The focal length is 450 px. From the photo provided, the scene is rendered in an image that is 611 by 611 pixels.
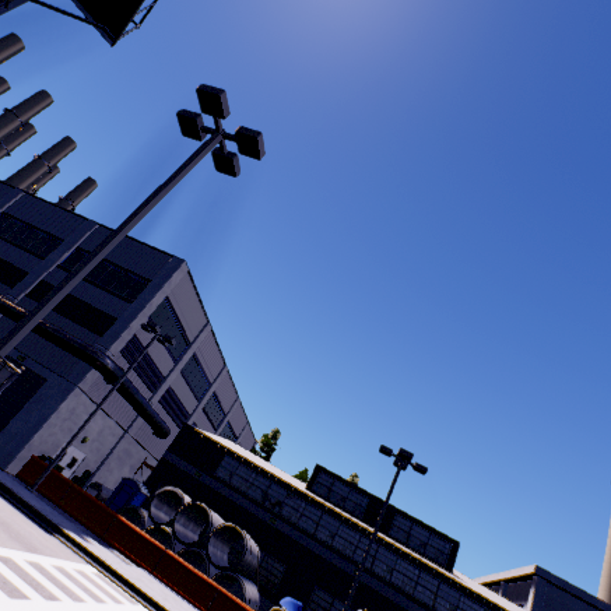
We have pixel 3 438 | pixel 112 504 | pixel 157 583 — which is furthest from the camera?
pixel 112 504

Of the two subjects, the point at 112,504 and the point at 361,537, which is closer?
the point at 112,504

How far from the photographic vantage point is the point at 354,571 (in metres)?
28.5

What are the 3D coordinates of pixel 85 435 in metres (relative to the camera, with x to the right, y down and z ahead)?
(-13.64, 7.94, 28.11)

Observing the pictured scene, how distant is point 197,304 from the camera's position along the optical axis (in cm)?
3412

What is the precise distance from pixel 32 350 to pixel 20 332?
22.2m

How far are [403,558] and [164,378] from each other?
790 inches

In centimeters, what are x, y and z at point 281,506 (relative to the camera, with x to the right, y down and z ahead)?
(-163, 1320, 3078)

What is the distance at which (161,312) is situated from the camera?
30.4 metres

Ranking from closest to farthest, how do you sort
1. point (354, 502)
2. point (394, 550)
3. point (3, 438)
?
point (3, 438) → point (394, 550) → point (354, 502)

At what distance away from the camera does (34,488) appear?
74.3ft

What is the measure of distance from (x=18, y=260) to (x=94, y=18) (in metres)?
24.5

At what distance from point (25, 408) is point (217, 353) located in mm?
17735

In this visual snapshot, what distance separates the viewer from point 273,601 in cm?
2792

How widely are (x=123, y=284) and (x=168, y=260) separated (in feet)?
10.7

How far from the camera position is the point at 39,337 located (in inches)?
1071

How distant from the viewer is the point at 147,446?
35912 millimetres

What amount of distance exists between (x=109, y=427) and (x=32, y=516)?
12923 millimetres

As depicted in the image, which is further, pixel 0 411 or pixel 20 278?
pixel 20 278

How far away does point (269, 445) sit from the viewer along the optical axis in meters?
59.6

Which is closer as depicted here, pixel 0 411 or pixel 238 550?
pixel 0 411

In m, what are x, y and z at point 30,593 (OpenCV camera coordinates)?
(-5.98, 6.18, 10.06)

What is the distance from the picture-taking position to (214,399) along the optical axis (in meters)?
44.8
